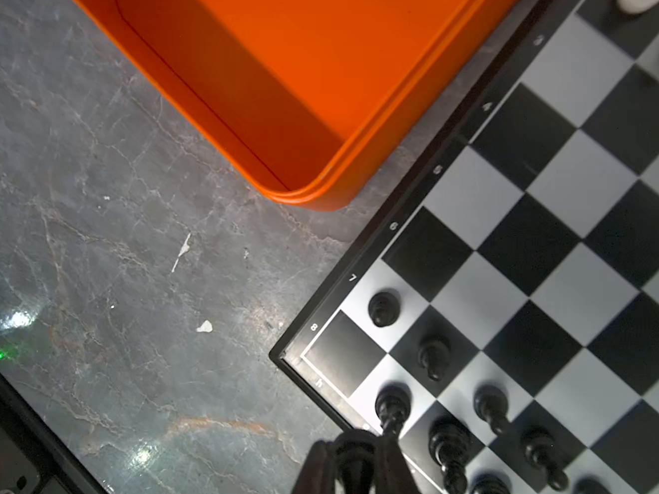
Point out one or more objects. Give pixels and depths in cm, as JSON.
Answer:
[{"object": "board", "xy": [558, 287], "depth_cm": 14.3}]

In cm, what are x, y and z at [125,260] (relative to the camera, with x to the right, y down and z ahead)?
(-12.6, 0.8, 21.9)

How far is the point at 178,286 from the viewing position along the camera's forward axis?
211 mm

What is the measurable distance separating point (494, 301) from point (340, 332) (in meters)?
0.076

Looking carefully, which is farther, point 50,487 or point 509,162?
point 50,487

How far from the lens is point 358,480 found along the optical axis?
0.273 feet

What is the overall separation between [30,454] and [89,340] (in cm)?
8.5

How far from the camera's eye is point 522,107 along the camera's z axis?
145 mm

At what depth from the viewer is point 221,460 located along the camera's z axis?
0.685ft

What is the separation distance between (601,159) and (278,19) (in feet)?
0.554

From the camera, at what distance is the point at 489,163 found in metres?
0.149

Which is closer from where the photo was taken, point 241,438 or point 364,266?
point 364,266

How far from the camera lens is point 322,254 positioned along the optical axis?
0.187 m

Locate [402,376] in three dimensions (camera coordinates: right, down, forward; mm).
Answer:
(36, 61, 162)

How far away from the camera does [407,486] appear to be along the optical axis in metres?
0.070

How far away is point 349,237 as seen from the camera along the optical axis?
0.183 m

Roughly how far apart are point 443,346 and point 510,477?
6.9 centimetres
